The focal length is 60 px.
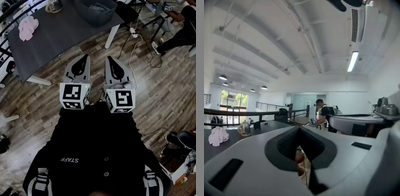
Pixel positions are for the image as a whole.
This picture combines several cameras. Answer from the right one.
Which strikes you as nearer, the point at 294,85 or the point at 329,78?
the point at 329,78

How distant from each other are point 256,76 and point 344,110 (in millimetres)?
7095

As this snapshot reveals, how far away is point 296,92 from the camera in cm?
438.4

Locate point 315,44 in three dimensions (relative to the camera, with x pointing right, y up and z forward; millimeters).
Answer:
(499, 1862, 1643)

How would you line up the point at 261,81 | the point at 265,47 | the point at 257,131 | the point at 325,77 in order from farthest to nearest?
the point at 261,81 → the point at 325,77 → the point at 265,47 → the point at 257,131

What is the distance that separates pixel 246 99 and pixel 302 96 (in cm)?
640.9

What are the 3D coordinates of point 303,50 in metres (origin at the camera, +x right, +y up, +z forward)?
(0.080, 2.142, 2.260)

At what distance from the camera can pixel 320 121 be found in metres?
1.593

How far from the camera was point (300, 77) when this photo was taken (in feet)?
14.413

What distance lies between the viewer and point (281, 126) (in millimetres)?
786

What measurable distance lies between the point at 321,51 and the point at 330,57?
0.530m

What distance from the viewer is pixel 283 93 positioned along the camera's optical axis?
496.3 cm

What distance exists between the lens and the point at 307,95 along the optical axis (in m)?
5.789

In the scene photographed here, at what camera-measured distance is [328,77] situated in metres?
3.568

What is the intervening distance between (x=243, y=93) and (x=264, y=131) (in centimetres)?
715.6

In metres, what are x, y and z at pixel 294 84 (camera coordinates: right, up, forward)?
(-0.575, 1.042, 4.499)

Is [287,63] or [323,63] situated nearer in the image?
[323,63]

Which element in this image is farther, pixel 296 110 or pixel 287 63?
pixel 287 63

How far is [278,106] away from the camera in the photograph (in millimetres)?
4950

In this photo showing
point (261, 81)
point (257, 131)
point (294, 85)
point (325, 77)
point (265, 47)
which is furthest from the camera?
point (261, 81)

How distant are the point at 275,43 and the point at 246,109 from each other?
7157 millimetres

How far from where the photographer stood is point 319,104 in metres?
1.768

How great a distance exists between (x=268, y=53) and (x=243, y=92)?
17.293 feet
